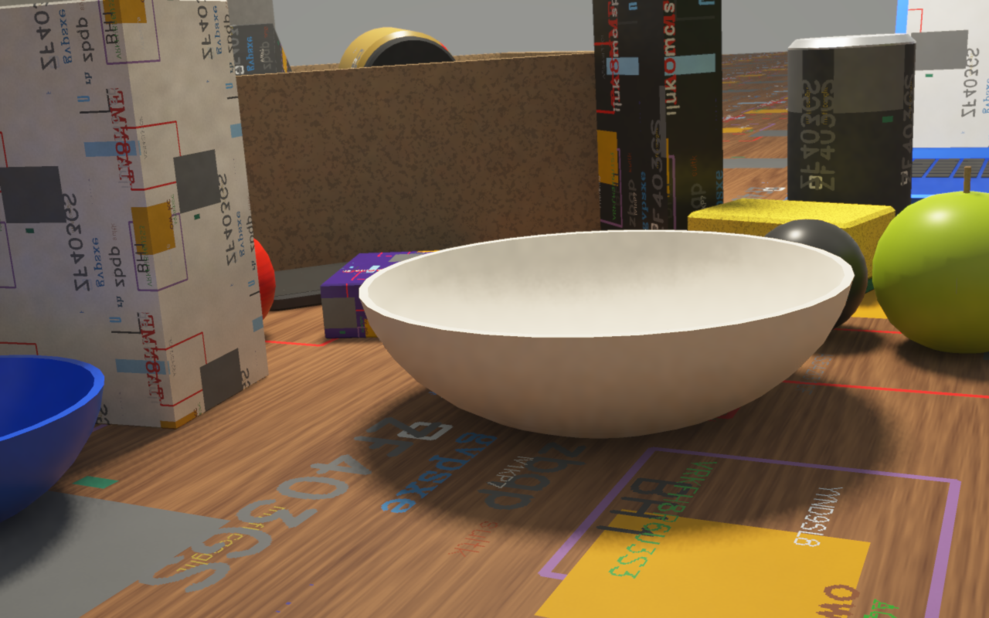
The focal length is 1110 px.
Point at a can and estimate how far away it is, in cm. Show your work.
Position in the image: (851, 120)
Edge pixels: (787, 121), (912, 125)
Span in the image = sqrt((912 - 787)^2 + (125 - 121)^2) = 125 px
Real span ≈ 6.4 cm
Depth = focal length * real span / span in the image = 1110 * 6.4 / 125 = 56.8 cm
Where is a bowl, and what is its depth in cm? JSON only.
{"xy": [607, 301], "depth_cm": 47.3}
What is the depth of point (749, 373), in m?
0.336
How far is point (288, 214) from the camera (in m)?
0.663
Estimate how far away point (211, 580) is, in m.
0.290
